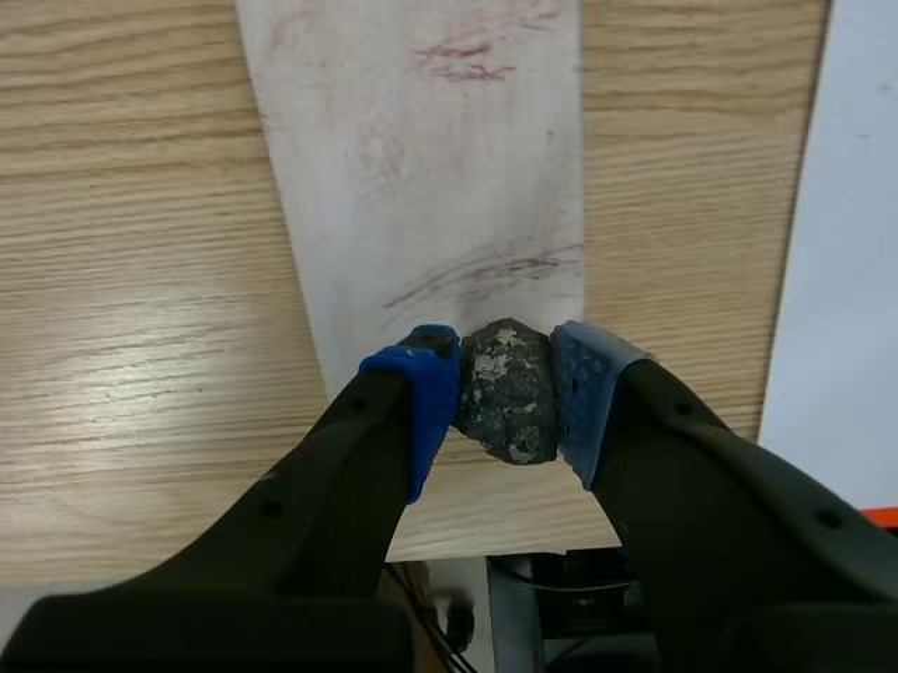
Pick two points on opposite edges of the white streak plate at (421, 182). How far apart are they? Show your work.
Actual size ≈ 5.8 cm
Edges: (281, 197), (581, 191)
Apparent size = √((581 - 281)² + (197 - 191)²) = 300 px
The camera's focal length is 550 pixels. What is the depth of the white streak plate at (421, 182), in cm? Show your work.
Distance = focal length · actual size / apparent size = 550 · 5.8 / 300 = 10.6 cm
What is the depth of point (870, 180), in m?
0.118
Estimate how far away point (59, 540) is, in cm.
16.3
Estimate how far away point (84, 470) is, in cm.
15.2
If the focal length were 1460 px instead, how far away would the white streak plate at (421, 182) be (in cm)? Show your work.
Distance = focal length · actual size / apparent size = 1460 · 5.8 / 300 = 28.2 cm
